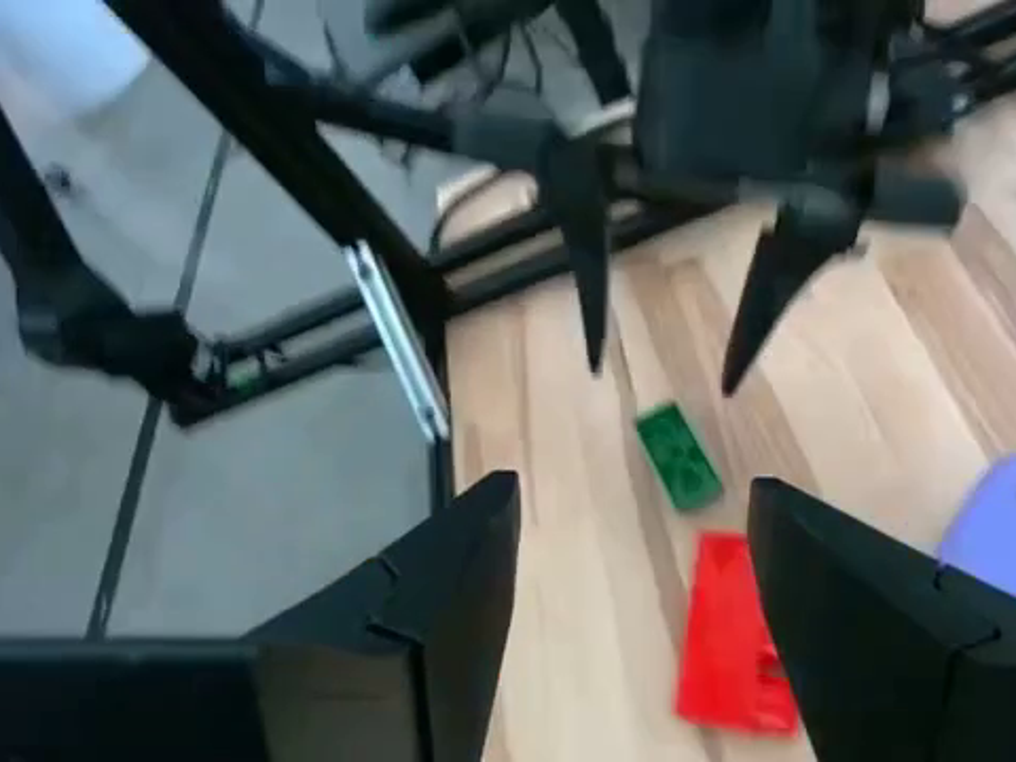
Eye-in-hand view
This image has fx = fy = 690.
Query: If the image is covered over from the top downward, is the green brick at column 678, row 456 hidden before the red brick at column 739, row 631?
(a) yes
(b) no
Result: (a)
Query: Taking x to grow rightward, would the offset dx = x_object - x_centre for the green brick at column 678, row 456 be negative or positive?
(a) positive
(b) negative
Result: (a)
